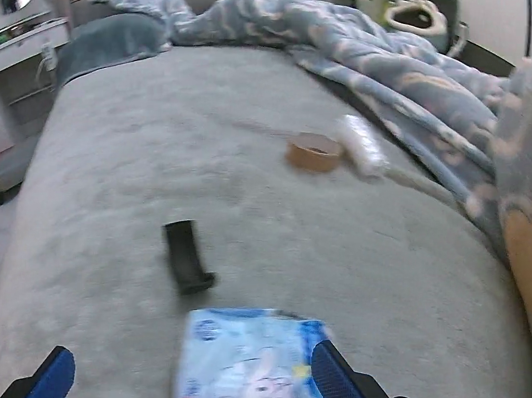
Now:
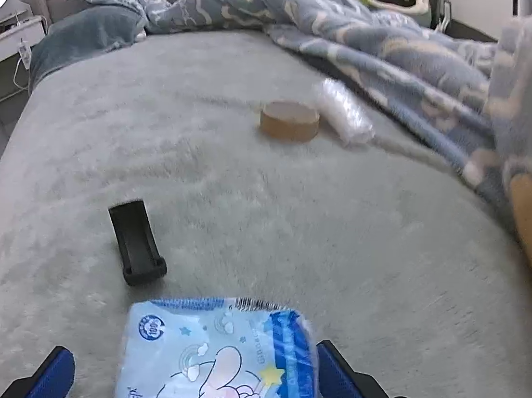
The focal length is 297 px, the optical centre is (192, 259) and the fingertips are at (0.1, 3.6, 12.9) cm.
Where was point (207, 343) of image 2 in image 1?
[251, 344]
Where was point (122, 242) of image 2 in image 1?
[174, 256]
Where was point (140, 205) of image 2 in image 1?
[190, 224]
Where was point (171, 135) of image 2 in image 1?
[207, 157]
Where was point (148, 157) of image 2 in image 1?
[187, 178]
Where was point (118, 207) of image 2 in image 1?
[171, 225]
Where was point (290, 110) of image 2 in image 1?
[316, 142]
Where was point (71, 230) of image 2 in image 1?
[121, 241]
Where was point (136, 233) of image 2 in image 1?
[187, 249]
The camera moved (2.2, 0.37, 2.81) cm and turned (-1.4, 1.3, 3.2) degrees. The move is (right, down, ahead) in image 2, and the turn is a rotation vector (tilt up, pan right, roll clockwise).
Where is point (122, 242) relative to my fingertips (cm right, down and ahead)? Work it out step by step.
Same point in image 1: (174, 256)
Lens distortion: small
With the camera's turn undone = (174, 256) rotated by (1.4, -1.3, -3.2) degrees = (167, 250)
Shift in x = 167 - 122 = 45 px
Pixels from centre = 167 - 192 = -25 px
Depth = (focal length · move right - pixels from centre · move ahead) / shift = (297 · 2.2 - (-25) · 2.81) / 45 = (653.4 - (-70.25)) / 45 = 723.65 / 45 = 16.1 cm
Right of the camera = (x - centre x) · depth / focal length = (122 - 192) · 16.1 / 297 = -3.8 cm
Down from the camera = (y - centre y) · depth / focal length = (242 - 259) · 16.1 / 297 = -0.9 cm
Offset = (right, down, depth) - fingertips = (-3.8, -0.9, 16.1) - (0.1, 3.6, 12.9) = (-3.9, -4.5, 3.2) cm
Between the fingers? no
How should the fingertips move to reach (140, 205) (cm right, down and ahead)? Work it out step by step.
Same point in image 1: (190, 224)
Lens distortion: small
With the camera's turn undone = (190, 224) rotated by (1.4, -1.3, -3.2) degrees = (181, 217)
Shift in x = 181 - 140 = 41 px
Pixels from centre = 181 - 192 = -11 px
Depth = (focal length · move right - pixels from centre · move ahead) / shift = (297 · 2.2 - (-11) · 2.81) / 41 = (653.4 - (-30.91)) / 41 = 684.31 / 41 = 16.7 cm
Right of the camera = (x - centre x) · depth / focal length = (140 - 192) · 16.7 / 297 = -2.9 cm
Down from the camera = (y - centre y) · depth / focal length = (205 - 259) · 16.7 / 297 = -3.0 cm
Offset = (right, down, depth) - fingertips = (-2.9, -3.0, 16.7) - (0.1, 3.6, 12.9) = (-3.0, -6.6, 3.8) cm
Between the fingers? no
